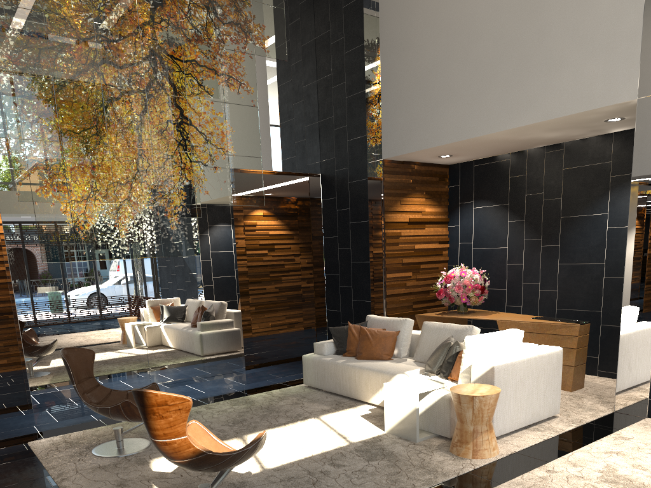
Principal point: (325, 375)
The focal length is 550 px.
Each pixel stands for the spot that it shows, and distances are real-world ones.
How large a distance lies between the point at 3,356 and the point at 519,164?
26.7ft

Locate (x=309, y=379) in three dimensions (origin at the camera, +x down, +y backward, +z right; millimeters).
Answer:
(49, -6700, -198)

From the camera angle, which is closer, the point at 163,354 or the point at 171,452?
the point at 171,452

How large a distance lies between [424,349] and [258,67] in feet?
15.3

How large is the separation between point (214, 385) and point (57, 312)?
6.68 ft

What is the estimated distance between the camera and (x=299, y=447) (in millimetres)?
4701

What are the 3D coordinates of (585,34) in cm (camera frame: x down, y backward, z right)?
(-309, -496, 235)

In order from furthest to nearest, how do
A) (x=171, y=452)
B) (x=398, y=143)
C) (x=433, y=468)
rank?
(x=398, y=143)
(x=433, y=468)
(x=171, y=452)

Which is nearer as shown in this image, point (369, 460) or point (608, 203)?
point (369, 460)

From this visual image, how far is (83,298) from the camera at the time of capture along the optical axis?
21.5 feet

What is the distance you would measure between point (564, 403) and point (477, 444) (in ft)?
6.19

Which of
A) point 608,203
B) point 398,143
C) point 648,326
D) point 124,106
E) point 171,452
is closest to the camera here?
point 171,452

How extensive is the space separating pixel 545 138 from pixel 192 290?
4715 mm

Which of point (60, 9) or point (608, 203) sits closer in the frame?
point (60, 9)

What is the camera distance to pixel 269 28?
21.2 feet

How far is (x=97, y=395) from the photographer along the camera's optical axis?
484cm

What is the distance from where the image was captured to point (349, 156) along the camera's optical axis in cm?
772

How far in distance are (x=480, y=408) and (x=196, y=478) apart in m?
2.22

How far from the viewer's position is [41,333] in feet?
20.7

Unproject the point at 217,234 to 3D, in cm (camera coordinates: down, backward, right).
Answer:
(-192, -744, -146)

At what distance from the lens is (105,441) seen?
200 inches

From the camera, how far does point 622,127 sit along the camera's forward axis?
5867mm

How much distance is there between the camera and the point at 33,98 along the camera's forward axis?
16.9 ft
